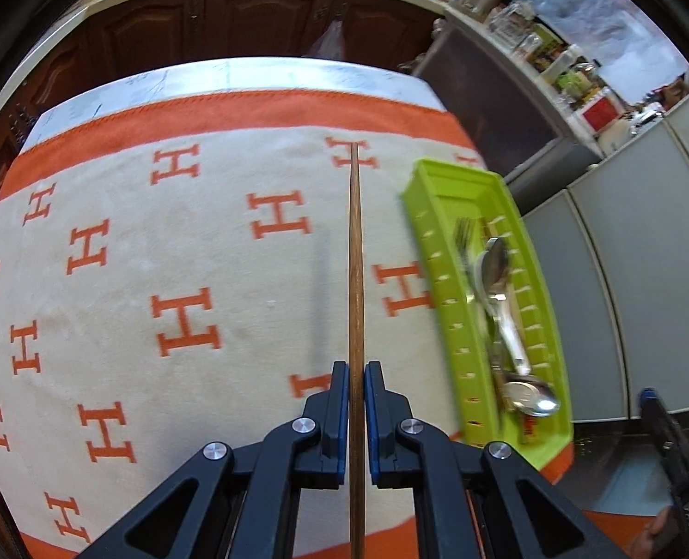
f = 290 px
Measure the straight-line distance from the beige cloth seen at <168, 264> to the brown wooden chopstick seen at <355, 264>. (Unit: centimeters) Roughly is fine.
About 14 cm, straight-line.

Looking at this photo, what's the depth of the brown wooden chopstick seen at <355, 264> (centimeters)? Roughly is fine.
That's 15 cm.

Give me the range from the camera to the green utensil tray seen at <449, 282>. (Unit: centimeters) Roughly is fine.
Close to 21 cm.

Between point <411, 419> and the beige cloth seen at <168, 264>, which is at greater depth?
The beige cloth seen at <168, 264> is further.

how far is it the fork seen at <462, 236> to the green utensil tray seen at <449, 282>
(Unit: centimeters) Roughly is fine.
approx 7 cm

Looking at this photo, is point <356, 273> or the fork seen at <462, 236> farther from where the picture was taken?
The fork seen at <462, 236> is further away.

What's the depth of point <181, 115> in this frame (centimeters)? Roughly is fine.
Roughly 23 cm.

